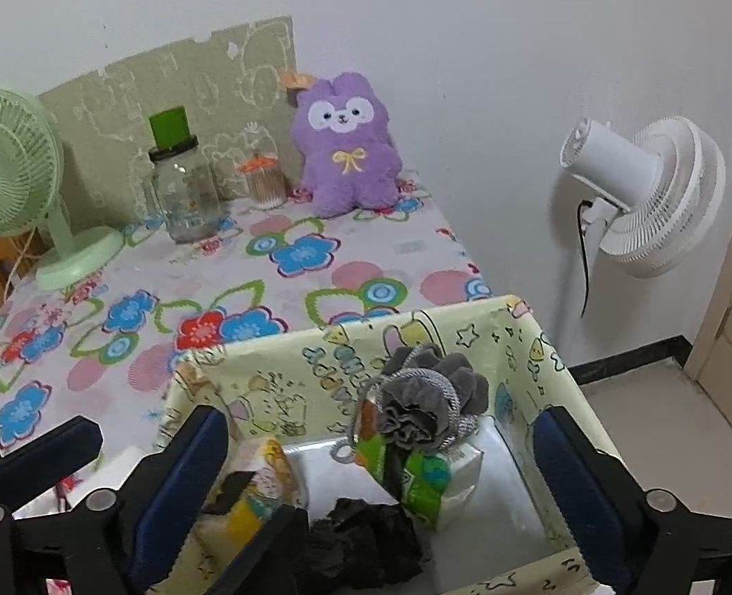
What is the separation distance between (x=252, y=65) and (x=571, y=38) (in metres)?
0.55

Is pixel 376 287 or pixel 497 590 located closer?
pixel 497 590

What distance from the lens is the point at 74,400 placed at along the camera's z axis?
0.34 meters

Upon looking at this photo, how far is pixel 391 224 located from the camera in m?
0.54

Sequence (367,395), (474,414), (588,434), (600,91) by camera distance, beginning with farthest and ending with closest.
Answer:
(600,91) → (367,395) → (474,414) → (588,434)

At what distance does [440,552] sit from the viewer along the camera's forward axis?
20.5 centimetres

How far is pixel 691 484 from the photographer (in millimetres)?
819

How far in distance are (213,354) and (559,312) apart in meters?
0.92

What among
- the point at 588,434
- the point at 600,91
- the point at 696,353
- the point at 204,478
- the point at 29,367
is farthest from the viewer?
the point at 696,353

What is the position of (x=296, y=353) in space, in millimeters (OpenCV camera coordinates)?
(-38, 30, 230)

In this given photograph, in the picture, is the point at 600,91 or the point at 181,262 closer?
the point at 181,262

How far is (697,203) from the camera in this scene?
1.544ft

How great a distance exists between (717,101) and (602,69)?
0.38m

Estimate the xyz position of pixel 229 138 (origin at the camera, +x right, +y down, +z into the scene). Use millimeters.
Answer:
(-224, -260, 645)

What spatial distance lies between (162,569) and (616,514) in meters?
0.09

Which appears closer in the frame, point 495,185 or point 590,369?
point 495,185

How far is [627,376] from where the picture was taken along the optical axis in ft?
3.82

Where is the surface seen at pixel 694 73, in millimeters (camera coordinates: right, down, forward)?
(708, -489, 630)

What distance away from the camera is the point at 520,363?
223 millimetres

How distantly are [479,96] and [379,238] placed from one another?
0.35 metres

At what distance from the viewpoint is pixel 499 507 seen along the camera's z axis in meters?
0.22

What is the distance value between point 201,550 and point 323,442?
0.12m

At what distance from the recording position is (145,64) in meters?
0.55
